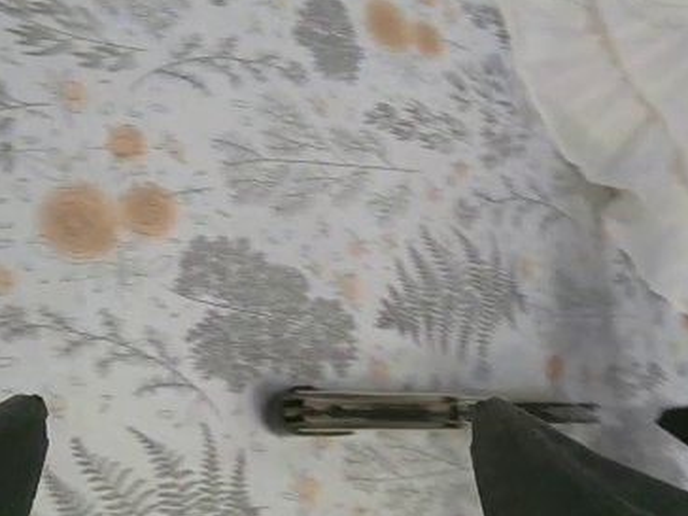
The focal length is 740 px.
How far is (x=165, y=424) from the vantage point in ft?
1.23

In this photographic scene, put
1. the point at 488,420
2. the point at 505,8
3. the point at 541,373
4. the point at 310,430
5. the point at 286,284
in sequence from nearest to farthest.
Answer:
1. the point at 488,420
2. the point at 310,430
3. the point at 286,284
4. the point at 541,373
5. the point at 505,8

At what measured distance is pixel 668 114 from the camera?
26.87 inches

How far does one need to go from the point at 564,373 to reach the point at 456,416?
0.16 m

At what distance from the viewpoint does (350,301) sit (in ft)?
1.55

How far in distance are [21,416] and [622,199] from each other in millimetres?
627

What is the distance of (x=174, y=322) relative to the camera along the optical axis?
0.39 metres

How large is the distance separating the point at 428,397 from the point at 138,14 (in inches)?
11.38

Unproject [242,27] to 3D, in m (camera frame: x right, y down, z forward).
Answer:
(-0.064, -0.143, 0.466)

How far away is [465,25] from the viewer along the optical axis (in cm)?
61.1

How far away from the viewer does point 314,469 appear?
1.404 feet

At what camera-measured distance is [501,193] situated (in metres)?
0.59

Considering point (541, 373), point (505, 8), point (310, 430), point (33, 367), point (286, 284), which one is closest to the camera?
point (33, 367)

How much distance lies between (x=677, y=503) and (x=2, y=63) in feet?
1.21

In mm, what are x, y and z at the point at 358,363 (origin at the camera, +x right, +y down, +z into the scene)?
(8, 68, 467)

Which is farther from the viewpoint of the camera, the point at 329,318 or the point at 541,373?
the point at 541,373

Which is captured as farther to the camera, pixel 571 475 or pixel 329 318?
pixel 329 318

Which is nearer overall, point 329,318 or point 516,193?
point 329,318

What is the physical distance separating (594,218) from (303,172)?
315 millimetres

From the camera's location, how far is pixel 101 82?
396 millimetres

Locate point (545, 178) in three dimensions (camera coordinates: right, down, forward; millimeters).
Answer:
(166, -65, 637)

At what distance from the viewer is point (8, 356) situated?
0.33 metres

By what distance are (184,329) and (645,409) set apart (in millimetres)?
452
